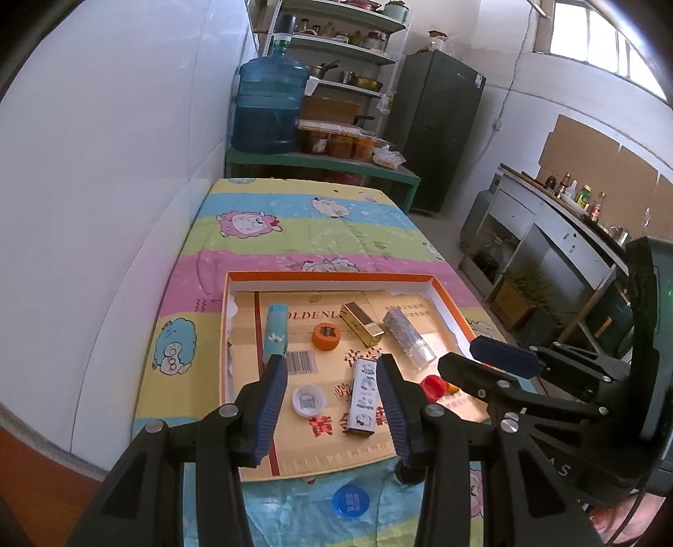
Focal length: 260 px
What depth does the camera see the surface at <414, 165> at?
73 in

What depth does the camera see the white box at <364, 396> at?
9 in

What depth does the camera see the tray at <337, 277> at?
13 in

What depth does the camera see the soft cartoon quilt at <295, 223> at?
19 in

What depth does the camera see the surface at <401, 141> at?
69 in

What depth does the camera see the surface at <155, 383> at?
8 in

